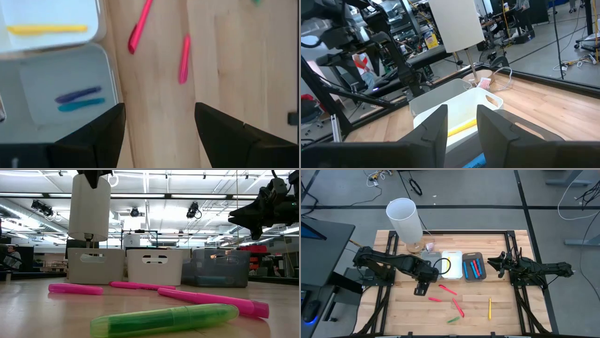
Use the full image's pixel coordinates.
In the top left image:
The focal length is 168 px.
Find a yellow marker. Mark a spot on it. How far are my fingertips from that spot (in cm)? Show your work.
Where the fingertips would meet: at (162, 111), depth ≈ 11.0 cm
Yellow marker: at (47, 28), depth ≈ 29.3 cm
Ahead = object depth - fingertip depth = 29.3 - 11.0 = 18.3 cm
Right of the fingertips ≈ -18.6 cm
Down from the fingertips ≈ -11.6 cm
Distance = sqrt(ahead^2 + right^2 + down^2) = sqrt(18.3^2 + (-18.6)^2 + (-11.6)^2) = 28.6 cm
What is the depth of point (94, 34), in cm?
22.2
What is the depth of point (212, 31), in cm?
30.2
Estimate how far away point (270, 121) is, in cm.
32.9
